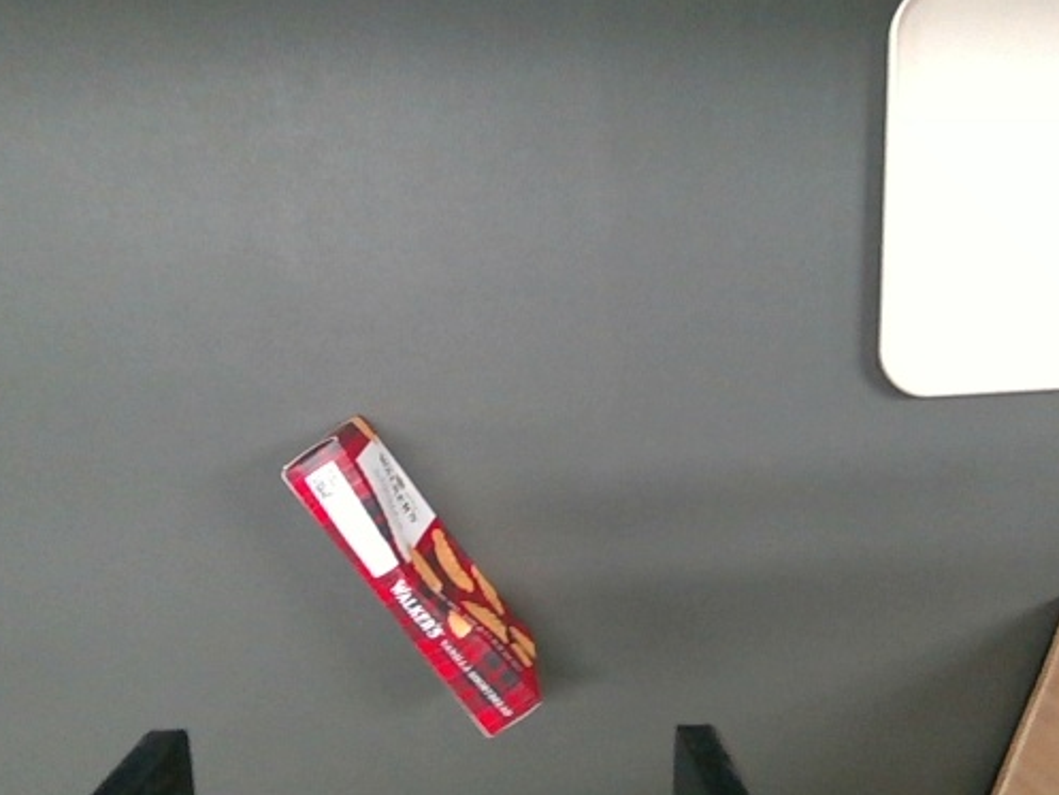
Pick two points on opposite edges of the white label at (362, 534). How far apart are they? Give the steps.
Physical span ≈ 7.2 cm
Endpoints: (320, 470), (387, 571)
Span in pixels = sqrt((387 - 320)^2 + (571 - 470)^2) = 121 px
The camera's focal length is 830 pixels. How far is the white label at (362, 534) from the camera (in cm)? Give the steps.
Distance = focal length * physical span / span in pixels = 830 * 7.2 / 121 = 49.4 cm
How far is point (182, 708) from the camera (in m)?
0.63
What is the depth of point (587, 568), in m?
0.60
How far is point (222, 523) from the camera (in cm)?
59.7
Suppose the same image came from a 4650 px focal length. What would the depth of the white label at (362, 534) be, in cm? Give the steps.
Distance = focal length * physical span / span in pixels = 4650 * 7.2 / 121 = 276.7 cm
